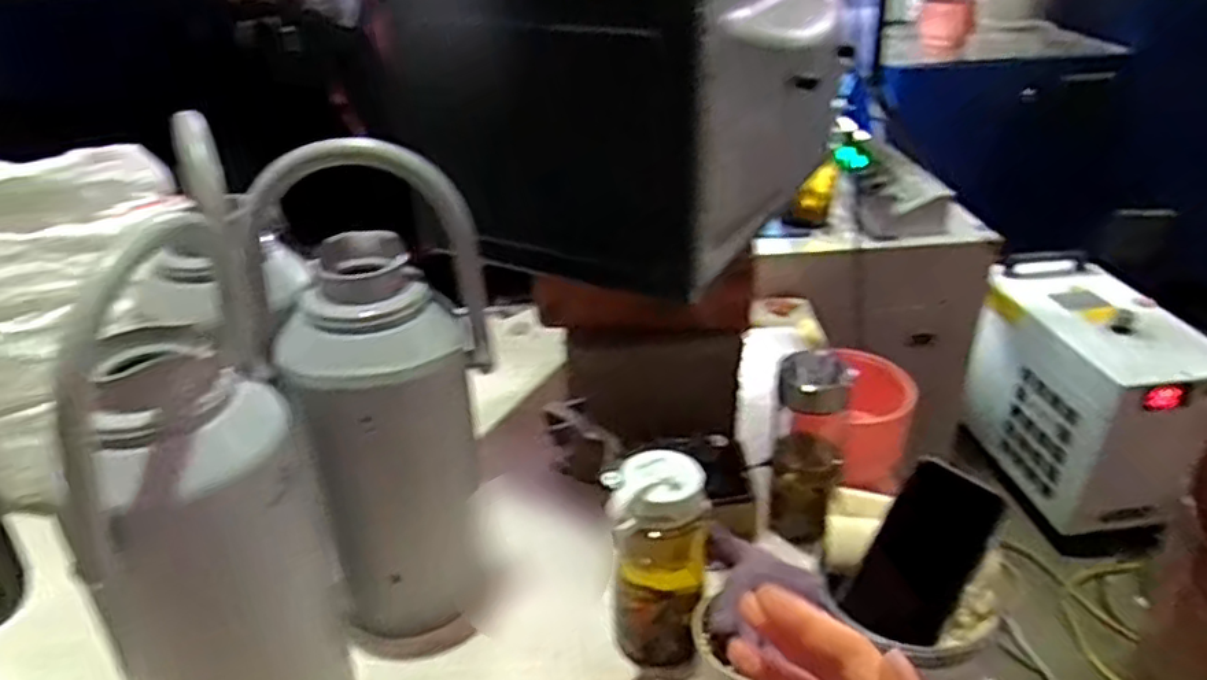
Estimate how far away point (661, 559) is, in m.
0.668
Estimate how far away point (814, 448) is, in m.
0.801
